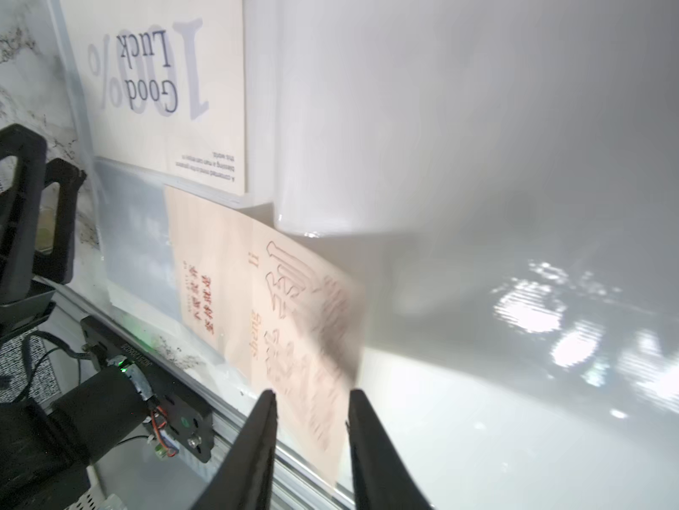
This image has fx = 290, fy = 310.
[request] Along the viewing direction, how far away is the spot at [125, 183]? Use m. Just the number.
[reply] 0.179
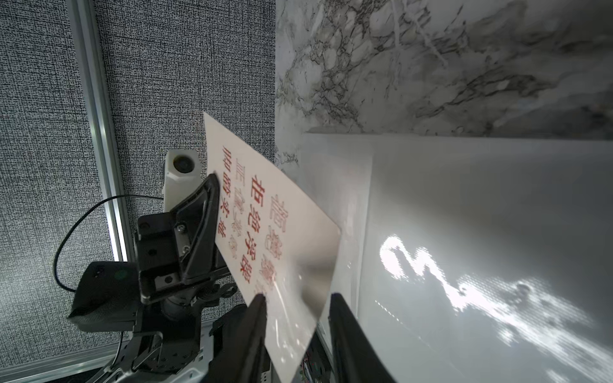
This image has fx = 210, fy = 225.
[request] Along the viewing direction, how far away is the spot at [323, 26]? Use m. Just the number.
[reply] 0.296
